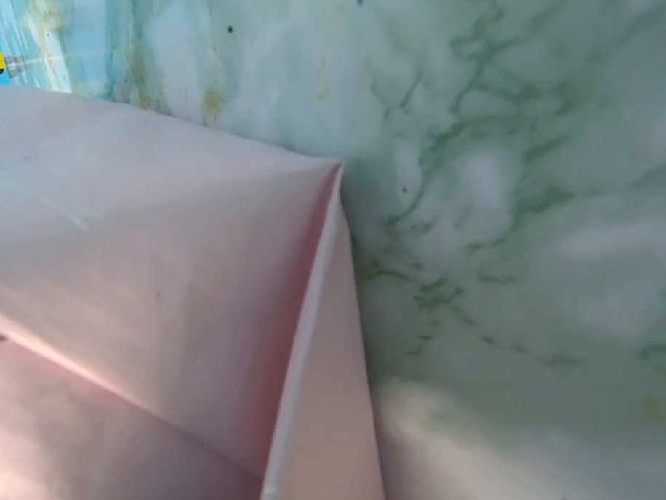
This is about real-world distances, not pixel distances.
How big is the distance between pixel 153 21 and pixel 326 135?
0.282ft

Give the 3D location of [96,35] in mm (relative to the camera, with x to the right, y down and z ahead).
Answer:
(-105, -89, 206)

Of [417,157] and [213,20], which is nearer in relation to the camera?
[417,157]

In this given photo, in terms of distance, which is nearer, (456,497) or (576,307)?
(576,307)

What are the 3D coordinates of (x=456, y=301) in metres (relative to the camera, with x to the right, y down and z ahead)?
(0.022, 0.009, 0.094)

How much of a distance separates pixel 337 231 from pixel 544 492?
0.061 meters

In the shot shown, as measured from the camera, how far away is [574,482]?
0.089m

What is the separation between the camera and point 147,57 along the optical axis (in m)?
0.168

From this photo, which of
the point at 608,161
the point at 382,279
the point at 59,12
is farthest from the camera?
the point at 59,12

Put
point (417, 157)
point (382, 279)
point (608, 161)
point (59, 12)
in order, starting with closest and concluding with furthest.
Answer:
point (608, 161) → point (417, 157) → point (382, 279) → point (59, 12)

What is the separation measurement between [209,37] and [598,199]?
10.2cm

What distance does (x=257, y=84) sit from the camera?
0.390 feet

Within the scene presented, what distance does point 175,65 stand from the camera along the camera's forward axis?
0.153m

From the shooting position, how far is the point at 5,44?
0.440 m

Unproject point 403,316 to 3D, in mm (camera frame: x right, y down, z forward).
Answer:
(15, 14, 109)

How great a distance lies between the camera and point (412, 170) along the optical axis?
9.0 centimetres

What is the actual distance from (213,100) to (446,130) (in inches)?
3.22

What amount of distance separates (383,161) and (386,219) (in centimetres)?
1.1

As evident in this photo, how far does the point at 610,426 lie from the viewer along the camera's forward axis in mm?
79

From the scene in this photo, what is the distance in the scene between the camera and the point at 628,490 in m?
0.081

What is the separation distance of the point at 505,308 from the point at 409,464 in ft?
0.208

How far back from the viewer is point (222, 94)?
13.5 cm
